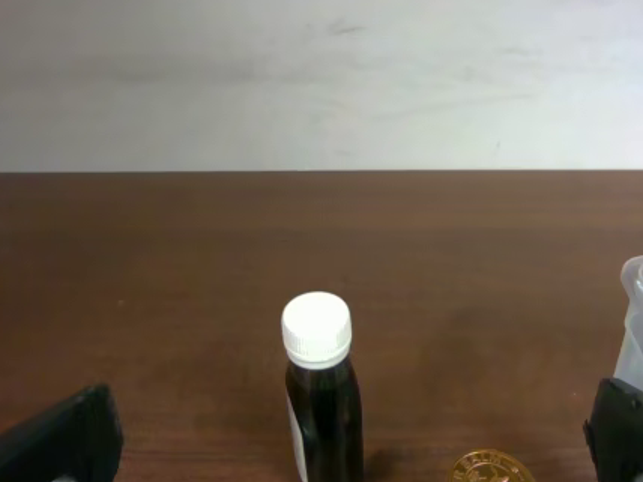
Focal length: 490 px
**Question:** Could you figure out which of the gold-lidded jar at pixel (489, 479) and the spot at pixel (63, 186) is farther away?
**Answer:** That's the spot at pixel (63, 186).

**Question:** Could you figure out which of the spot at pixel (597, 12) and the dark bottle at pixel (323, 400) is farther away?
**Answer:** That's the spot at pixel (597, 12).

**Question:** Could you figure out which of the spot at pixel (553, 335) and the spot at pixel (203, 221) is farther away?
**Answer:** That's the spot at pixel (203, 221).

